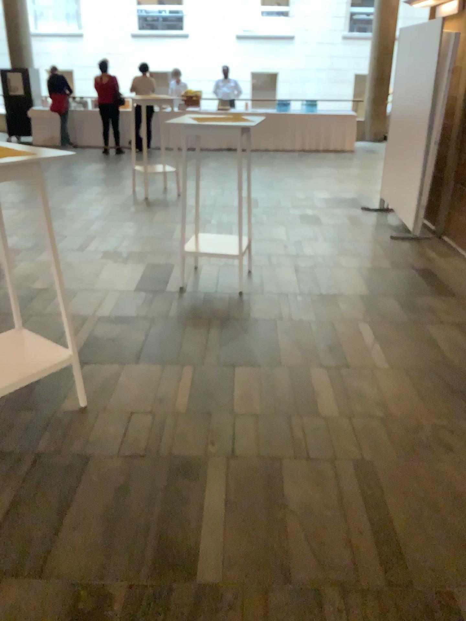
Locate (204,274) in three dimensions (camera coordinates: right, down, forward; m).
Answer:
(-0.24, -0.27, 4.14)

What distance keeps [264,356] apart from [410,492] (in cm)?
119

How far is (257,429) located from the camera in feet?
7.88

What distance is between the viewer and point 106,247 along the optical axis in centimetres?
476

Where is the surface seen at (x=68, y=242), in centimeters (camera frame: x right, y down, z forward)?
(-156, -62, 491)

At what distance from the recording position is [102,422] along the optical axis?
2434 millimetres

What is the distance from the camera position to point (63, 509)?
1948mm

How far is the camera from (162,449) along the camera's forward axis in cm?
227

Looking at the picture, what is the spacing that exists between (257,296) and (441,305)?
130 centimetres

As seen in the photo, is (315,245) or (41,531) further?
(315,245)

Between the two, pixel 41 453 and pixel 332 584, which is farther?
pixel 41 453

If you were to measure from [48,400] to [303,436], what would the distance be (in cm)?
125

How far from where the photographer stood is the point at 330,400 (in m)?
2.62

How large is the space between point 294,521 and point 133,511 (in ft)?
1.94

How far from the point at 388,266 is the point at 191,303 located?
179 centimetres

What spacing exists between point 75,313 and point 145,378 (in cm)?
100

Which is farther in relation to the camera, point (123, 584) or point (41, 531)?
point (41, 531)

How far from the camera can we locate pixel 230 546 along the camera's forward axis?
1.80 metres

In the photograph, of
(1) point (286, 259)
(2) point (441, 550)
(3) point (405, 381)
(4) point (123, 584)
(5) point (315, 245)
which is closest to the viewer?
(4) point (123, 584)

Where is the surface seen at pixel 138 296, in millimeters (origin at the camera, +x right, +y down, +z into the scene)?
(-690, -92, 3775)

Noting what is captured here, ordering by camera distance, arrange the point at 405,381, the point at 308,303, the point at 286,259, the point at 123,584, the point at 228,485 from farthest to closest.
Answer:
1. the point at 286,259
2. the point at 308,303
3. the point at 405,381
4. the point at 228,485
5. the point at 123,584

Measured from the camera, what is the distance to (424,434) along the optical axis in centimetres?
238

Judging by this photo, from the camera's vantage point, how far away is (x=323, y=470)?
2.15 m
